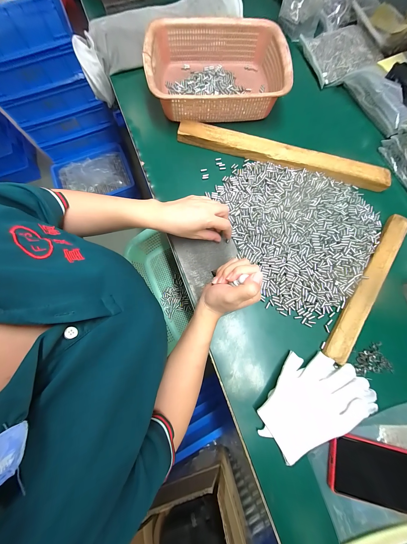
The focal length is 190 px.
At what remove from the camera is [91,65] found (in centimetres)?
44.7

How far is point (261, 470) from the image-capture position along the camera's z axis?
11.21 inches

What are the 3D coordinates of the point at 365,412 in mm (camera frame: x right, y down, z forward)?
(253, 219, 293)

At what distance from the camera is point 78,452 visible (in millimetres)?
138

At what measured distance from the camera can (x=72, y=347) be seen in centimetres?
17.0

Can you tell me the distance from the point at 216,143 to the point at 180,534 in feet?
2.818

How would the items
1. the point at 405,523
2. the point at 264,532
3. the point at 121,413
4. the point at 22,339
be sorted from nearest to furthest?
the point at 22,339
the point at 121,413
the point at 405,523
the point at 264,532

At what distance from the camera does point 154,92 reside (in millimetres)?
363

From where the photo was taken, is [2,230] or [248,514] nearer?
[2,230]

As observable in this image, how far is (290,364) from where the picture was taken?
0.307 meters

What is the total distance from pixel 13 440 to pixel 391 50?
90.9cm

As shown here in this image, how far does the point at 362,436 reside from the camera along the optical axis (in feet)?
0.943

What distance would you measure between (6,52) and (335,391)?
134.6 centimetres

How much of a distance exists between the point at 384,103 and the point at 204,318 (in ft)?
1.985

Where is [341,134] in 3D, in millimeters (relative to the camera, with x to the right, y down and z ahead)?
(369, -367, 502)

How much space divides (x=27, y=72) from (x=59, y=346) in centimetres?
111.8

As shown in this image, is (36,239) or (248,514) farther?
(248,514)

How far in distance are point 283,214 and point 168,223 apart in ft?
0.748

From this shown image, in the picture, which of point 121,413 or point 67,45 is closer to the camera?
point 121,413

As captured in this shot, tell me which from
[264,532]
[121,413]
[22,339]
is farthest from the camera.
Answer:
[264,532]

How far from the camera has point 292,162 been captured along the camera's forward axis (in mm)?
393

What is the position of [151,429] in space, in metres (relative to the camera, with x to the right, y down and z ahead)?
(-0.065, 0.195, 0.234)

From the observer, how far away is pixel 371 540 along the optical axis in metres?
0.259
